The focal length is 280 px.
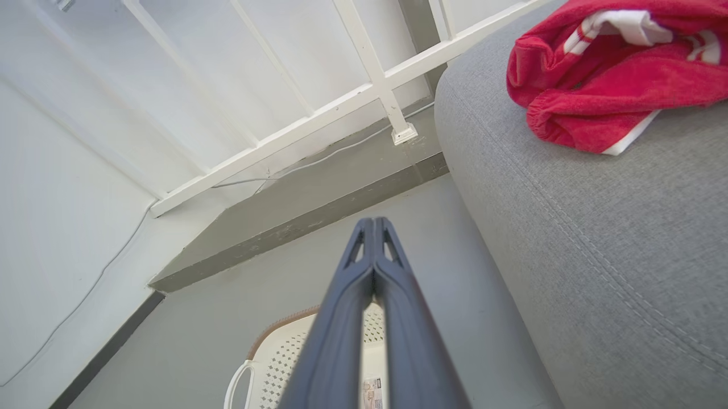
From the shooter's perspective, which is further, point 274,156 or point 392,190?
point 274,156

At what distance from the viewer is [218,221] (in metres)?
1.03

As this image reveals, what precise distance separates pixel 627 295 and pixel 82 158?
1143 mm

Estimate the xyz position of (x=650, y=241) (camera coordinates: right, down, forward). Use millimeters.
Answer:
(163, 21, 151)

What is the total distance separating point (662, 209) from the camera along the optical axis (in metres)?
0.15

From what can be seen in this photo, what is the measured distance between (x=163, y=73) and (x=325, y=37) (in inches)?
20.15

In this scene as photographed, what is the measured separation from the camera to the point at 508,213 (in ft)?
0.85

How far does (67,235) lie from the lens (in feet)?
2.57

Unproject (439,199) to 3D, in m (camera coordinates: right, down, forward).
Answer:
(0.190, -0.010, 0.686)

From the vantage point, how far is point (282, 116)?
98.3 centimetres

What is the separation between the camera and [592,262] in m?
0.18

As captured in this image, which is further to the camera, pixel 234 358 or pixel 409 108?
pixel 409 108

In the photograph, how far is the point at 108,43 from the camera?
2.439 feet

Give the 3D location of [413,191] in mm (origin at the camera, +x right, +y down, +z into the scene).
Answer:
(137, -32, 748)

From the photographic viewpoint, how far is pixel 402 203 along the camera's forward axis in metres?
0.74

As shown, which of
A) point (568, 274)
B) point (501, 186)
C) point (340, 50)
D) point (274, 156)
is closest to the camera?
point (568, 274)

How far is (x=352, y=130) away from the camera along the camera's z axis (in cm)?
102.0

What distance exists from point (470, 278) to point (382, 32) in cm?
74.2

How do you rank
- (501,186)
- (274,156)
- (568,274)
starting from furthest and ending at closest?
(274,156) → (501,186) → (568,274)

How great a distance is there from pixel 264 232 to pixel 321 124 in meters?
0.36

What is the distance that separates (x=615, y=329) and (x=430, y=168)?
0.58 m

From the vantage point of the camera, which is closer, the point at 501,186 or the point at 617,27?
the point at 617,27

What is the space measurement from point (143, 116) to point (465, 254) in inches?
37.18
